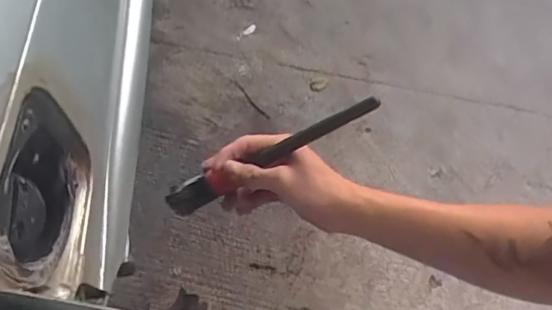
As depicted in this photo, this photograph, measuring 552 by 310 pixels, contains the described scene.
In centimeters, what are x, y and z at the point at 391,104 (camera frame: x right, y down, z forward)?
(33.4, -14.5, 149.0)

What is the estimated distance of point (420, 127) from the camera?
1514 mm

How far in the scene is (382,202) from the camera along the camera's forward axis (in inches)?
18.55

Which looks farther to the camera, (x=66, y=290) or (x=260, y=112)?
(x=260, y=112)

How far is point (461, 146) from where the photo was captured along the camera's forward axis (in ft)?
4.986

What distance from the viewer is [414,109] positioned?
4.988 ft

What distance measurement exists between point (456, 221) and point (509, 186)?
1.095 meters

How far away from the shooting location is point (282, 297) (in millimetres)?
1209

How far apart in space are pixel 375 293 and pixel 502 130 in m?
0.676

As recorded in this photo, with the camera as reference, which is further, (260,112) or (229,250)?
(260,112)

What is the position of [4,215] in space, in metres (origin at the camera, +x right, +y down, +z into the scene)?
(-0.232, 0.051, 0.433)

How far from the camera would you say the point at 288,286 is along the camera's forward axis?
122.3cm

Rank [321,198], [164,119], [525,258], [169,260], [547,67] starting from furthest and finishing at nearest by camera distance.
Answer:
1. [547,67]
2. [164,119]
3. [169,260]
4. [321,198]
5. [525,258]

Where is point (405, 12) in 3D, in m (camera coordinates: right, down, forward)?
(0.422, -0.466, 1.689)

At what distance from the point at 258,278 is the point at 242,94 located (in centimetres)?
56.7

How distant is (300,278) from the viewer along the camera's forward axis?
1.238m

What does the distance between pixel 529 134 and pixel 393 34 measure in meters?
0.519

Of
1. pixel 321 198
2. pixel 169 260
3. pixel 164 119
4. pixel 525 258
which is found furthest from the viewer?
pixel 164 119

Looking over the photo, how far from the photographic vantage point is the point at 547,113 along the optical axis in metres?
1.604

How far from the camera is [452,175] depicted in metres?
1.440

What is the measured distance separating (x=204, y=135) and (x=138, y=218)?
30.5 centimetres

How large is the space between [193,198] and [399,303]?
86.4cm

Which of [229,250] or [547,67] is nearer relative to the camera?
[229,250]
